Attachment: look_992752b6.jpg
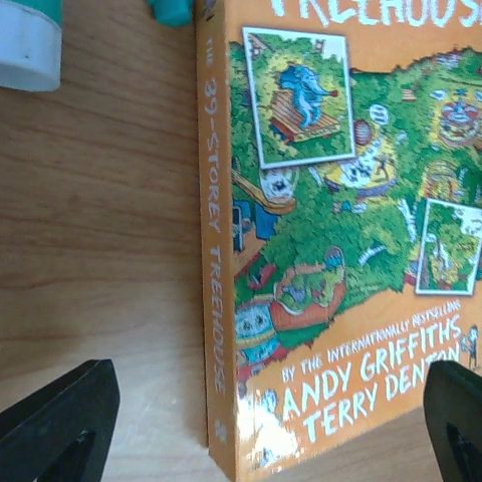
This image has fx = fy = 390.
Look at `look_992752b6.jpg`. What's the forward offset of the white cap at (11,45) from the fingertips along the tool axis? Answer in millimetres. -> ~17 mm
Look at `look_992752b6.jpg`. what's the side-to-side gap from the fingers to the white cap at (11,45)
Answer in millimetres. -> left: 53 mm
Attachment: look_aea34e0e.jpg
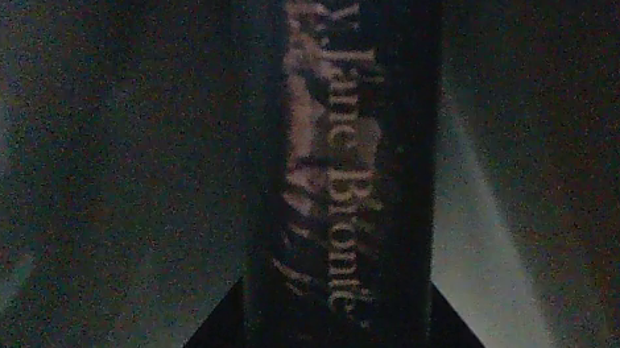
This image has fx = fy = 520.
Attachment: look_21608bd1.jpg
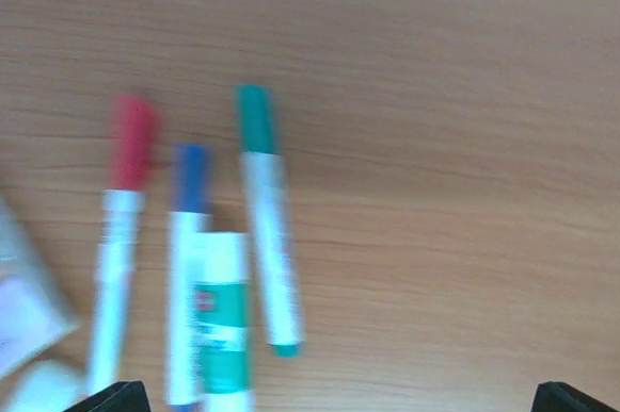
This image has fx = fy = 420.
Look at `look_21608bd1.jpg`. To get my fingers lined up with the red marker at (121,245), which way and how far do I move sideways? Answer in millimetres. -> left: 99 mm
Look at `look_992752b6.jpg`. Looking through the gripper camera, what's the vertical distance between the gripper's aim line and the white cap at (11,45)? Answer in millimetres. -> up: 74 mm
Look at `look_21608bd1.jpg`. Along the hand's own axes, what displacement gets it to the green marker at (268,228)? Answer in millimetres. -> left: 33 mm, up: 4 mm and forward: 105 mm
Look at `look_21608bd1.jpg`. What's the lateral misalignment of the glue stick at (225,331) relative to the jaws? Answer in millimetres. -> left: 50 mm
